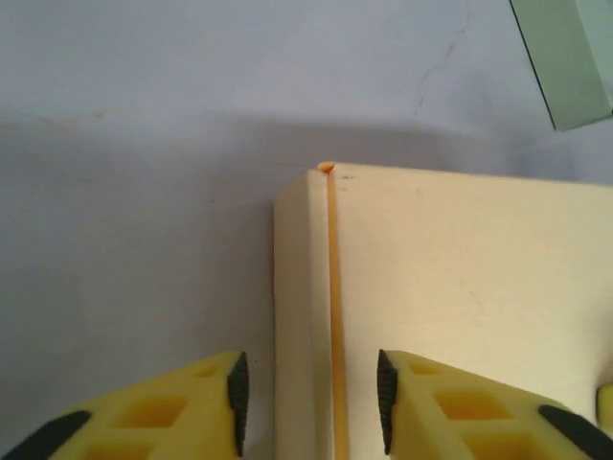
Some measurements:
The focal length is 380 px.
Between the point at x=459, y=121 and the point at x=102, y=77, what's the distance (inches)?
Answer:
7.9 inches.
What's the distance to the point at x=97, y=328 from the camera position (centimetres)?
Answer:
10.4 centimetres.
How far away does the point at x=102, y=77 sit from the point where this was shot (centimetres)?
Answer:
11.5 centimetres.
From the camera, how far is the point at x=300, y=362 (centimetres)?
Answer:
11.2 centimetres.
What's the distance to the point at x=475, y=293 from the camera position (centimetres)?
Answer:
12.9 centimetres.
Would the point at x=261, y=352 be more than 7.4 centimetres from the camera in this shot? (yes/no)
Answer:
Yes.
